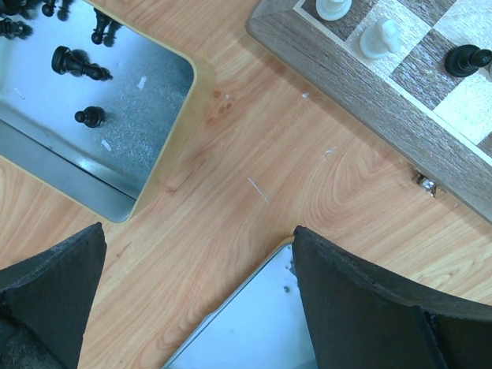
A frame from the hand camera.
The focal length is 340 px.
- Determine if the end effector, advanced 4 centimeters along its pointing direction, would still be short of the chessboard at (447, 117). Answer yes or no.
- yes
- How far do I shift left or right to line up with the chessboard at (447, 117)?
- right: 13.5 centimeters
